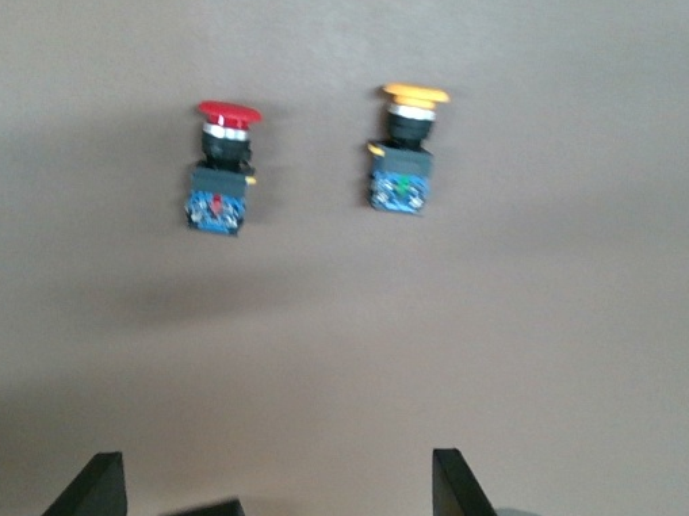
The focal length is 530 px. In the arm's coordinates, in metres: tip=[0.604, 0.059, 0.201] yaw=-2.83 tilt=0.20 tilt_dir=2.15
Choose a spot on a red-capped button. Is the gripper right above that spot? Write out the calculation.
Red-capped button: pixel (224, 114)
Going straight down, the gripper lands at: (277, 261)
Gap right in the picture ≈ -0.029 m
Gap up in the picture ≈ 0.100 m
Picture right, in the arm's axes = (cos(yaw), sin(yaw)) = (cos(-2.83), sin(-2.83)) = (-0.952, -0.307)
Picture up, in the arm's axes = (-sin(yaw), cos(yaw)) = (0.307, -0.952)
Move = gap right * picture right + gap up * picture up = -0.029 * (-0.952, -0.307) + 0.100 * (0.307, -0.952) = (0.058, -0.086) m
Target = tip + move = (0.604, 0.059) + (0.058, -0.086) = (0.662, -0.027) m
Length of the move = sqrt(0.058^2 + (-0.086)^2) = 0.104 m
Lined up (within 0.02 m)? 0.104 >= 0.02, so no
